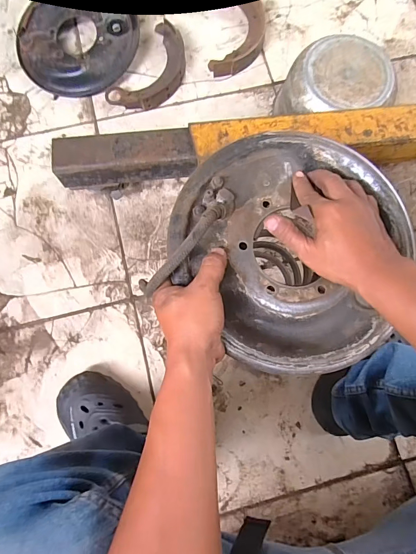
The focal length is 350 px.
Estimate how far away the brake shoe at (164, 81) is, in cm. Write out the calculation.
Edge pixels: (173, 24), (111, 105)
Physical span across the line of sight ≈ 22.2 cm
Apparent span = √((173 − 111)² + (105 − 24)²) = 102 px
Depth = focal length × physical span / apparent span = 350 × 22.2 / 102 = 76.2 cm
